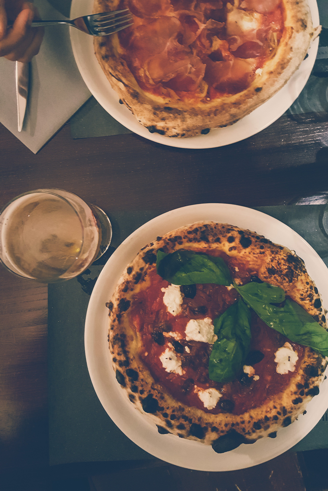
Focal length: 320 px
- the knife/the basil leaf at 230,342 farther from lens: The knife.
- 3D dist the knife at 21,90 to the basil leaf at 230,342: 0.41 meters.
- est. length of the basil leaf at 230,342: 0.09 meters.
